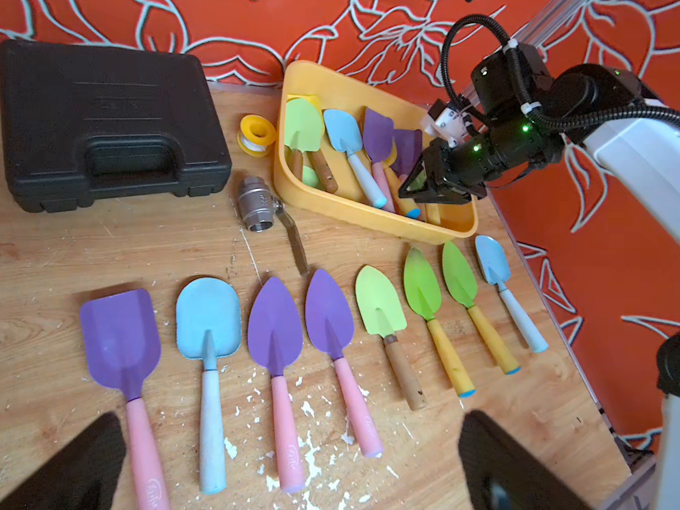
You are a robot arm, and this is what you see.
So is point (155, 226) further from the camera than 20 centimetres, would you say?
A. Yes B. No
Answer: A. Yes
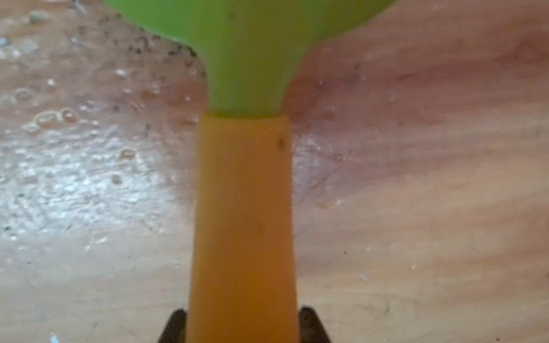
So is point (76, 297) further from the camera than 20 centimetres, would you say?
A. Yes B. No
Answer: B. No
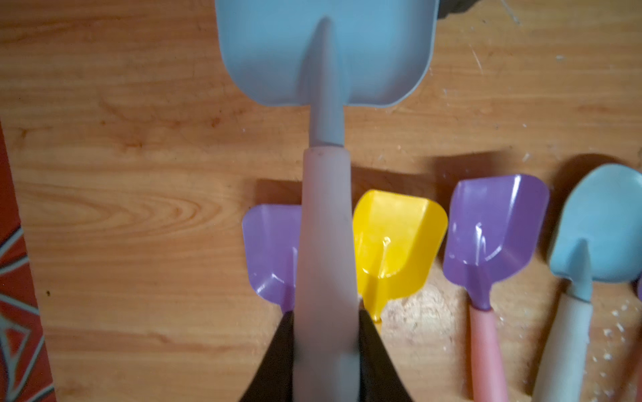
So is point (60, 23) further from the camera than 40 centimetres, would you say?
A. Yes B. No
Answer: B. No
